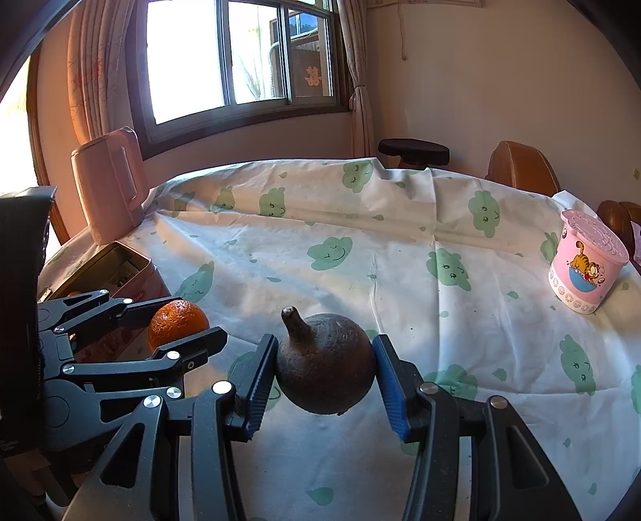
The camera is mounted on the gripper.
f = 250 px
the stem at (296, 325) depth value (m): 0.09
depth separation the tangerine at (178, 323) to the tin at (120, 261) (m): 0.13
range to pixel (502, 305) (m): 0.18
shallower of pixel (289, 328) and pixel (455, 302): pixel (289, 328)
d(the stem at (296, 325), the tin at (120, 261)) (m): 0.33
